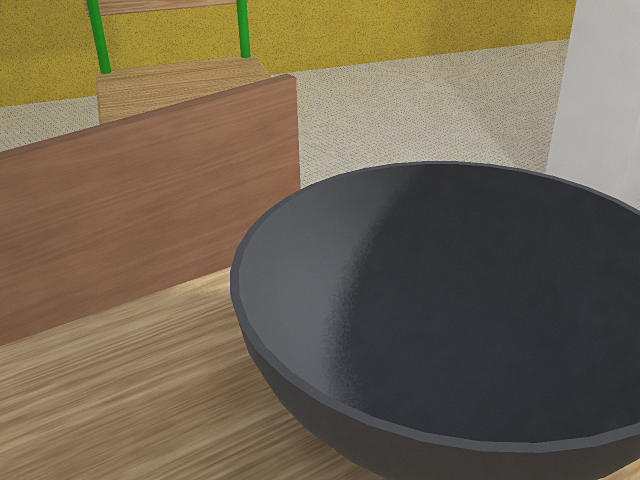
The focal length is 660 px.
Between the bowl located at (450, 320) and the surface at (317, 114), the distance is 248.0 centimeters.
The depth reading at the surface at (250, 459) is 23.2 centimeters.
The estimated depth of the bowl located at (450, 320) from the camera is 28.6 centimeters.
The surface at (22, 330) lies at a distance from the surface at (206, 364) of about 54.4 centimeters.
